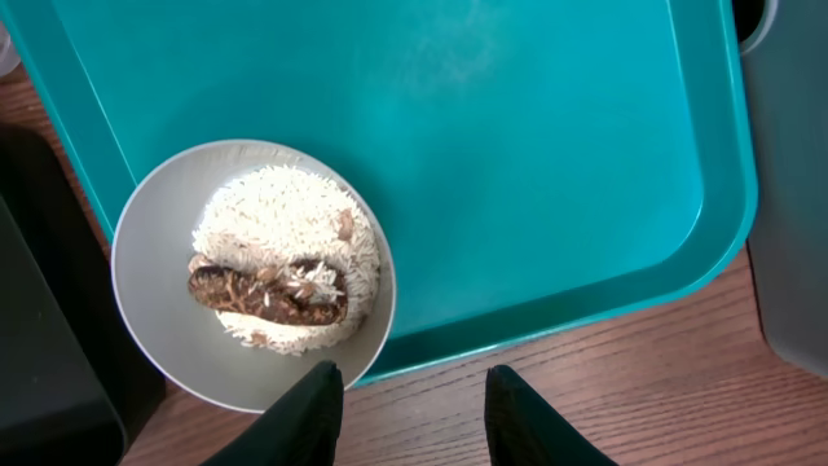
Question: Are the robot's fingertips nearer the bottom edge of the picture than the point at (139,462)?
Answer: no

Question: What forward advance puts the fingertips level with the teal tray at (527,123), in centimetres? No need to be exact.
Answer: about 13 centimetres

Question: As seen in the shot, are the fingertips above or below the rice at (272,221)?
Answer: below

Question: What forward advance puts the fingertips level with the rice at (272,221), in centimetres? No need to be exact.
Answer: about 11 centimetres

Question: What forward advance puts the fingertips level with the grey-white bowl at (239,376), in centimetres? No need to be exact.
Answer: about 8 centimetres

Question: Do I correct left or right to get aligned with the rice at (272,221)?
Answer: left

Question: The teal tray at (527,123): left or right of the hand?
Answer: right

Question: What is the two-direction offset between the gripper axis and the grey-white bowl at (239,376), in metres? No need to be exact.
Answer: left 0.08 metres, then down 0.08 metres

